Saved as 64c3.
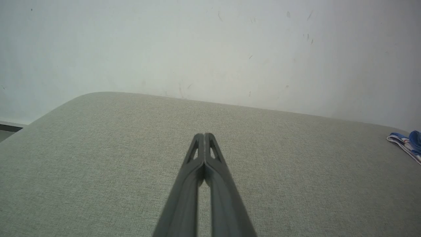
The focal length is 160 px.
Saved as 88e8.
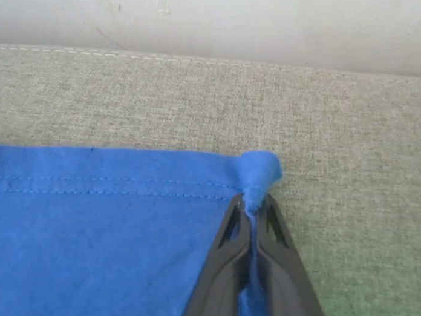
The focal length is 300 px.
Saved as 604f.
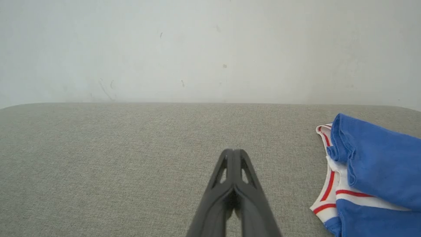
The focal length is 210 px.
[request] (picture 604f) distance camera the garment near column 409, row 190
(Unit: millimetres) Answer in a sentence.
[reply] The garment near column 409, row 190 sits about 183 millimetres away.
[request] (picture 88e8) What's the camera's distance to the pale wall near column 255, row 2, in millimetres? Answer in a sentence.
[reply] The camera is 189 millimetres from the pale wall near column 255, row 2.
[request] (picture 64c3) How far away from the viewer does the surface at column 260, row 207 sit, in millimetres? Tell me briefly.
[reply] 207 millimetres, roughly.
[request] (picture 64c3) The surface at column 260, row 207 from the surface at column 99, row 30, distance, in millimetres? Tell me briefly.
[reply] About 691 millimetres.
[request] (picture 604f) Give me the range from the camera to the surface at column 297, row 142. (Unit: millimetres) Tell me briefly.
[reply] Roughly 311 millimetres.
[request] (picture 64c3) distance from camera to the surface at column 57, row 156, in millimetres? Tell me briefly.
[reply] Depth: 254 millimetres.
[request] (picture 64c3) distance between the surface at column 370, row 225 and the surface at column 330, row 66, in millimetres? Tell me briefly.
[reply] Just about 498 millimetres.
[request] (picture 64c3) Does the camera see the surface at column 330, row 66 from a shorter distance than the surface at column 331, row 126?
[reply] No
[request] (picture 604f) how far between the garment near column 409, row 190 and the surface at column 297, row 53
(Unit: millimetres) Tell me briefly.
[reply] roughly 376 millimetres
